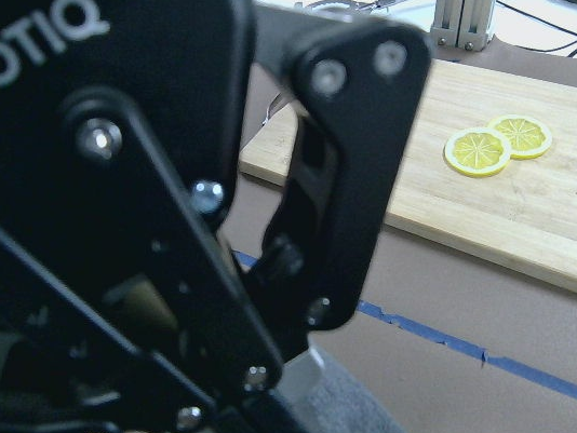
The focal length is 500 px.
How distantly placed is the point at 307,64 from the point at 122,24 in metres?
0.03

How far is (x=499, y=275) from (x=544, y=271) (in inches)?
1.24

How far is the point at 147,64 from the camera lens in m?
0.08

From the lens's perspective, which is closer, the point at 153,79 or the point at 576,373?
the point at 153,79

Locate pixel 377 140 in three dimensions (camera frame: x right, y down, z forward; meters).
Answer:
(0.017, -0.015, 0.096)

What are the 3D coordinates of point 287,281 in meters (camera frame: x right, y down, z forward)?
(0.000, 0.015, 0.113)

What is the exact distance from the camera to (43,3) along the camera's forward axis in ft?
0.23

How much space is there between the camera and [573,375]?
0.34 meters

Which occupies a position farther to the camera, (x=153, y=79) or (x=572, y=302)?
(x=572, y=302)

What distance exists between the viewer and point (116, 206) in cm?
8.5

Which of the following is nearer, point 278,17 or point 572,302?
point 278,17

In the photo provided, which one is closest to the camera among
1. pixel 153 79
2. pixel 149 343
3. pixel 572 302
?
pixel 153 79

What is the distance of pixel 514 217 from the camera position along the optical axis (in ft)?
1.38

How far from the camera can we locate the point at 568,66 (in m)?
0.56

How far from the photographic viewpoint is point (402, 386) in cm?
35.1

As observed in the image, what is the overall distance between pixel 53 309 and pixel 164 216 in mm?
27

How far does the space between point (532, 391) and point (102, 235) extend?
1.112 ft

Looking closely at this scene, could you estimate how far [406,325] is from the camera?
14.95 inches

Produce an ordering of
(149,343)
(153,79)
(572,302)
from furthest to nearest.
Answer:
(572,302), (149,343), (153,79)

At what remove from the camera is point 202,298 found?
0.325ft

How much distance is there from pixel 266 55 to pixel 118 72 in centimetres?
2.8

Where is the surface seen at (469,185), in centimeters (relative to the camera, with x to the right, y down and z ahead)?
(16.0, -2.8, 44.7)

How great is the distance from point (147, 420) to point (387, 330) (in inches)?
11.38
